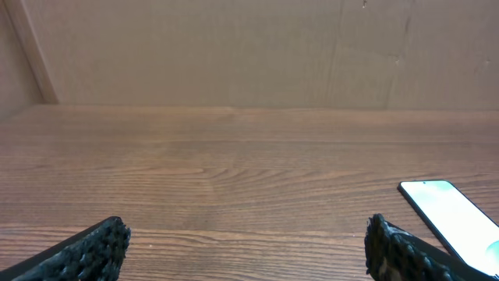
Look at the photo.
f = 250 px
Query: Along the gripper's pointing direction, how far is the fingertip plane from the phone?
1) 14.6 cm
2) 21.3 cm
3) 31.1 cm
Result: 1
Query: what's the in-plane offset to the phone from the tool tip's line
1) 25.0 cm right, 14.9 cm up
2) 25.0 cm left, 14.9 cm down
3) 25.0 cm right, 14.9 cm down
4) 25.0 cm left, 14.9 cm up
Result: 3
